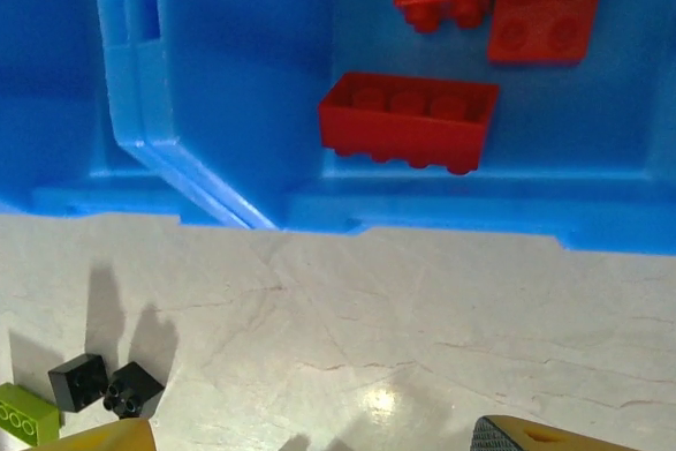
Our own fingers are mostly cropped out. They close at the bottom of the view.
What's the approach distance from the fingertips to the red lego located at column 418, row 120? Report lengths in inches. 4.2 inches
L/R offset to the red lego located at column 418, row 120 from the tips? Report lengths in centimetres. 3.9 centimetres to the right
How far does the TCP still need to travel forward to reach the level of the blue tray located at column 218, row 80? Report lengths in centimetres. 7.5 centimetres
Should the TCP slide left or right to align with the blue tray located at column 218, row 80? Left
